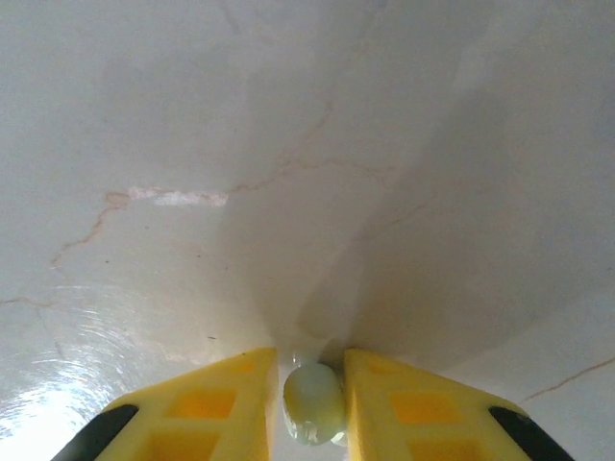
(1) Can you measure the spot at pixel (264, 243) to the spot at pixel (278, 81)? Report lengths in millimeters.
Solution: 31 millimeters
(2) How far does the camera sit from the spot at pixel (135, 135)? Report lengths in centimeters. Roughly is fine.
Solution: 6 centimeters
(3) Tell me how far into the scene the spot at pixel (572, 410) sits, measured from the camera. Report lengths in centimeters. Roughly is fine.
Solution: 9 centimeters
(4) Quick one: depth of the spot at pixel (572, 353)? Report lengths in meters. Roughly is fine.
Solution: 0.08 meters
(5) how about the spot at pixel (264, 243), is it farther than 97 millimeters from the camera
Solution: No
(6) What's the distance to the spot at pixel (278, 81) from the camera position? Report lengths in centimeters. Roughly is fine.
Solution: 6 centimeters
